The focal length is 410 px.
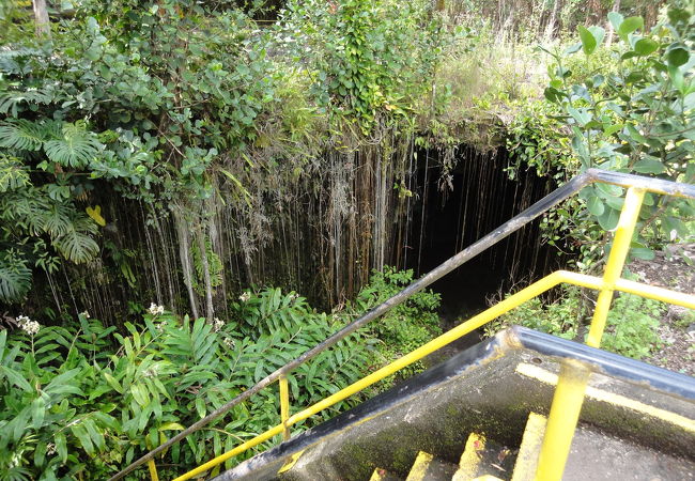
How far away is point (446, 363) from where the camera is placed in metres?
1.14

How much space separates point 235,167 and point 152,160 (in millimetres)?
996

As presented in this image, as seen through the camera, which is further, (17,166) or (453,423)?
(17,166)

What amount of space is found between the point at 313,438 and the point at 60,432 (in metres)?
1.79

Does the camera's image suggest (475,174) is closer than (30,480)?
No

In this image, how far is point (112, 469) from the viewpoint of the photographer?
2814 mm

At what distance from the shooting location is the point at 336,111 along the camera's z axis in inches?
183

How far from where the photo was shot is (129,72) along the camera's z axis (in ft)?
9.02

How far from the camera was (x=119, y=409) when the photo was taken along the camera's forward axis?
9.79 feet

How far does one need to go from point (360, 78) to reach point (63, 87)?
117 inches

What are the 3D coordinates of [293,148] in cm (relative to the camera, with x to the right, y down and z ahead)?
(-55, -94, 416)

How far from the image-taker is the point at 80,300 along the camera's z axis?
11.4 feet

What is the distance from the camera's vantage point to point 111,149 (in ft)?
9.37

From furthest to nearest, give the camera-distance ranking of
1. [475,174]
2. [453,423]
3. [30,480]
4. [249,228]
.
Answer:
[475,174]
[249,228]
[30,480]
[453,423]

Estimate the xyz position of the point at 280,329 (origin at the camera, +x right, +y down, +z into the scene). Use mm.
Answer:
(-708, 946, 4355)

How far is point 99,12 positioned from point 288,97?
1.59 m

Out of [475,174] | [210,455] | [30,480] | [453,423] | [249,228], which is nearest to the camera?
[453,423]

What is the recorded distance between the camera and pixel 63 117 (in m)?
2.80

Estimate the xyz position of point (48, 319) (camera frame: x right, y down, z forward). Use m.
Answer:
(-2.46, 0.65, 3.38)

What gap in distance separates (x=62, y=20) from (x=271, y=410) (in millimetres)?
3257

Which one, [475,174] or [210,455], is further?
[475,174]

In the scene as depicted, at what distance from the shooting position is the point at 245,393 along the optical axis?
7.35 feet

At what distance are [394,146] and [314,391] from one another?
131 inches
